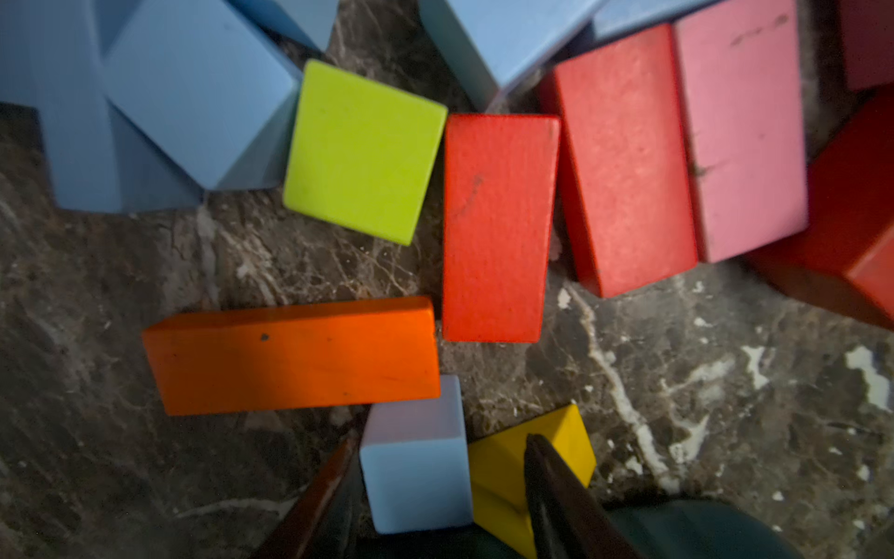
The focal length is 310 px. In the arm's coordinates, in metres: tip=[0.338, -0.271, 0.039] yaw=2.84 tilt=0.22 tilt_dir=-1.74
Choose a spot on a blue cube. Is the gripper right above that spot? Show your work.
Blue cube: pixel (415, 478)
Where the gripper would land: (439, 448)
Gap right in the image ~ -0.006 m
Gap up in the image ~ -0.004 m
Image right, in the arm's axes = (cos(yaw), sin(yaw)) = (cos(2.84), sin(2.84)) = (-0.955, 0.297)
Image up, in the arm's axes = (-sin(yaw), cos(yaw)) = (-0.297, -0.955)
Move = gap right * image right + gap up * image up = -0.006 * (-0.955, 0.297) + (-0.004) * (-0.297, -0.955) = (0.007, 0.002) m
New position = tip + move = (0.338, -0.271) + (0.007, 0.002) = (0.345, -0.269) m
Distance to move = sqrt(0.007**2 + 0.002**2) = 0.007 m
Lined up (within 0.02 m)? 0.007 < 0.02, so yes
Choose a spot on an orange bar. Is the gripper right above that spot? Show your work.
Orange bar: pixel (295, 356)
Where the gripper would land: (439, 448)
Gap right in the image ~ -0.044 m
Gap up in the image ~ 0.025 m
Image right, in the arm's axes = (cos(yaw), sin(yaw)) = (cos(2.84), sin(2.84)) = (-0.955, 0.297)
Image up, in the arm's axes = (-sin(yaw), cos(yaw)) = (-0.297, -0.955)
Move = gap right * image right + gap up * image up = -0.044 * (-0.955, 0.297) + 0.025 * (-0.297, -0.955) = (0.035, -0.037) m
New position = tip + move = (0.338, -0.271) + (0.035, -0.037) = (0.373, -0.308) m
Distance to move = sqrt(0.035**2 + (-0.037)**2) = 0.051 m
Lined up (within 0.02 m)? 0.051 >= 0.02, so no
